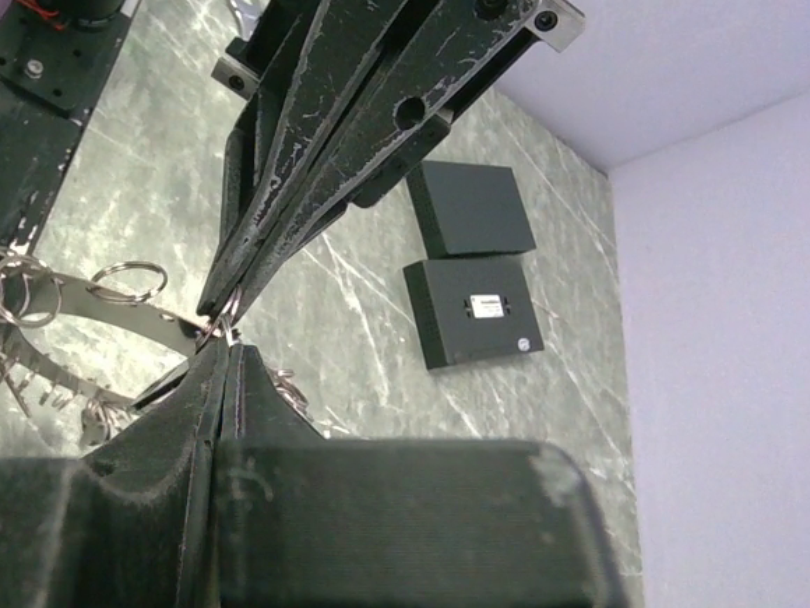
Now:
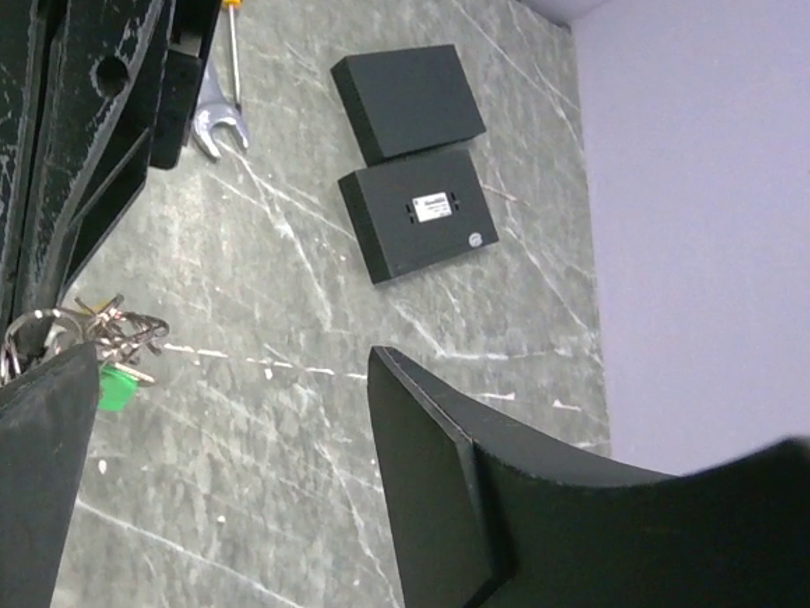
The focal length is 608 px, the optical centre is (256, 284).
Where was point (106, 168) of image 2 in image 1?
moved
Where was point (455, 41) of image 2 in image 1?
[512, 166]
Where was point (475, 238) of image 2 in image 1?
[523, 343]
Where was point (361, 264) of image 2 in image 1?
[417, 349]
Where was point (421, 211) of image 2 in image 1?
[477, 308]
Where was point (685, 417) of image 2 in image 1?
[722, 555]
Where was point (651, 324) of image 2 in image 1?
[686, 457]
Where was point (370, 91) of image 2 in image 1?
[439, 194]
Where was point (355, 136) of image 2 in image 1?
[421, 231]
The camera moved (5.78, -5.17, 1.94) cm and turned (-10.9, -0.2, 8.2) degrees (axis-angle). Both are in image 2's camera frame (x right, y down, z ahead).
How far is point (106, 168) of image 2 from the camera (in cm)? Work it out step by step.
Match in image 1: it moved, so can't triangulate
Estimated depth ≈ 17.0 cm
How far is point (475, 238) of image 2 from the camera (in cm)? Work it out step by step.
Match in image 1: (523, 343)
Lens distortion: small
With the camera's turn undone = (523, 343) rotated by (10.9, 0.2, -8.2) degrees = (524, 188)
Shift in y = 188 - 238 = -50 px
Pixels from centre = 188 - 284 = -96 px
Depth = (focal length · move down - pixels from centre · move ahead) / shift = (608 · (-5.17) - (-96) · 1.94) / (-50) = (-3143.36 - (-186.24)) / (-50) = -2957.12 / (-50) = 59.1 cm
